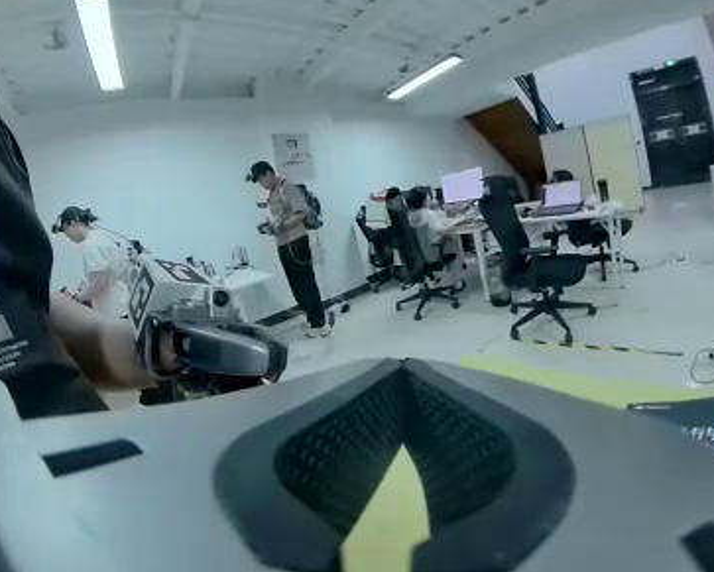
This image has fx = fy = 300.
What is the distance between point 467,128 and point 390,211, measured point to point (meters)? Roughly is fine.

3.9 metres

What depth would a depth sensor at the camera report for point 467,128 (meters)? Roughly is fine.

5.0 metres

From the camera's viewpoint, is point 199,346 closer in than point 600,348? Return a boolean.

true

Looking at this photo, is point 518,319 or point 390,211 farther from where the picture was taken?

point 390,211

What's the z-distance of point 240,32 from the camera (meters)? Roughly is fine.

2.1 metres

distance camera point 410,268
Report lengths in meters. Roughly is fine.

2.7 metres

Quick check: how far is point 518,319 from point 199,346 (meters)? Roughly is fine.

2.5 metres

